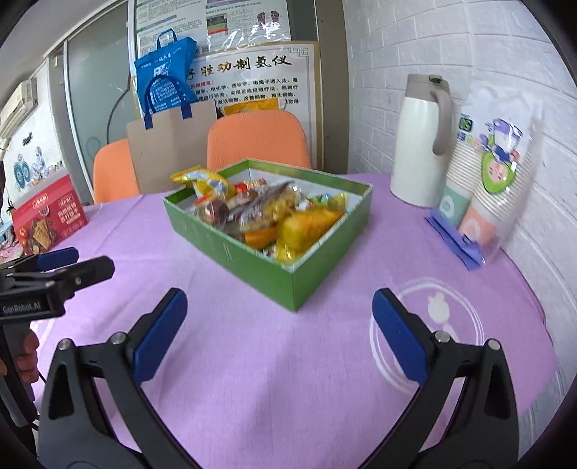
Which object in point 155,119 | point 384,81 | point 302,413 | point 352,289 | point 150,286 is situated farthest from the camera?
point 155,119

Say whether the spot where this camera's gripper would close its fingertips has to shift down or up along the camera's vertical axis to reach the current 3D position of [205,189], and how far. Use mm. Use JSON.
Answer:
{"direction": "up", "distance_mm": 94}

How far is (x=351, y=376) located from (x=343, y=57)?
1.14 metres

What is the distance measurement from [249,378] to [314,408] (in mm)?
65

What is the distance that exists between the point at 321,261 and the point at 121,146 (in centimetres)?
108.8

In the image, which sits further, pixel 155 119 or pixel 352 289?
pixel 155 119

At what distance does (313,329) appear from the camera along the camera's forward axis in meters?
0.21

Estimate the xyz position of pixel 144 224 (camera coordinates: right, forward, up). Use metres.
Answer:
(-0.283, 0.409, 0.006)

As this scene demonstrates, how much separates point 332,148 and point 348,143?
91mm

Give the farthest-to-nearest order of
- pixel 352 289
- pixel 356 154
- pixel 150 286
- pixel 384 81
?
pixel 356 154 → pixel 384 81 → pixel 150 286 → pixel 352 289

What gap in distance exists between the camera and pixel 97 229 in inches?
16.22

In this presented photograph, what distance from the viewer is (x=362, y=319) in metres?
0.21

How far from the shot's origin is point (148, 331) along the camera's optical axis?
0.07 metres

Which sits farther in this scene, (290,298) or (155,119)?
(155,119)

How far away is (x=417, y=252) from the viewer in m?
0.28

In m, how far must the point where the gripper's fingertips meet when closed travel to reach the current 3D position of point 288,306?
0.11

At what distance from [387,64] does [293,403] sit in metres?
0.82

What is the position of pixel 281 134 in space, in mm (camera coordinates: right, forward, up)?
(11, 725, 320)

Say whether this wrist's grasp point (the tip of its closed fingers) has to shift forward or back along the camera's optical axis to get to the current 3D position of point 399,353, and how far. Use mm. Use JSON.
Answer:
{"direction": "back", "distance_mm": 57}

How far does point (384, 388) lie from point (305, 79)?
1.11 meters

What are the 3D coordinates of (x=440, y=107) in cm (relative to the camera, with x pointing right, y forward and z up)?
(24.7, 23.4, 18.2)

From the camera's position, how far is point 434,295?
213 millimetres

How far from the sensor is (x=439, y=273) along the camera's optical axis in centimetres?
23.8

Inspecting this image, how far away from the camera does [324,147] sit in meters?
1.08

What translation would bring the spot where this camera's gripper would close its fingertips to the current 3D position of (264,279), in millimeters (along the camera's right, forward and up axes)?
(-16, 96, -17)

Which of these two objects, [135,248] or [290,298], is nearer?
[290,298]

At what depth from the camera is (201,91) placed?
2.957 feet
